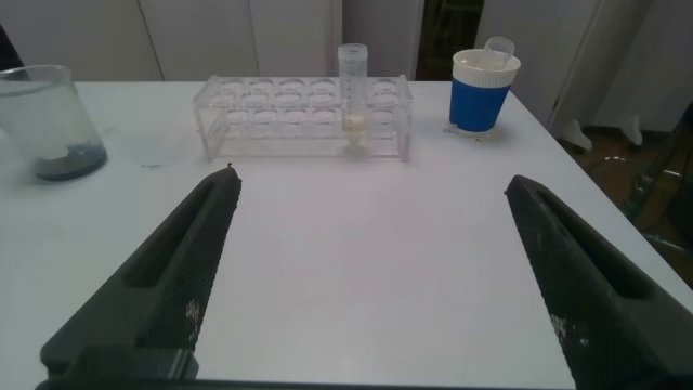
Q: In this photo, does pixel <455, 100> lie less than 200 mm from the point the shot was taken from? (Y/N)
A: N
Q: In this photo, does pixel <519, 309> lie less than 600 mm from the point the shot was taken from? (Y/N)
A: Y
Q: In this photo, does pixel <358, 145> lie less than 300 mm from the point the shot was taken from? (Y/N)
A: N
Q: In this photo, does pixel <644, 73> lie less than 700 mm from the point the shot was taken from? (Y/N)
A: N
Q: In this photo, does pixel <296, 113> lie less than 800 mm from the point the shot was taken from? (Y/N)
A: Y
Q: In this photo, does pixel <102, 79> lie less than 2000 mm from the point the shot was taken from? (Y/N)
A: Y
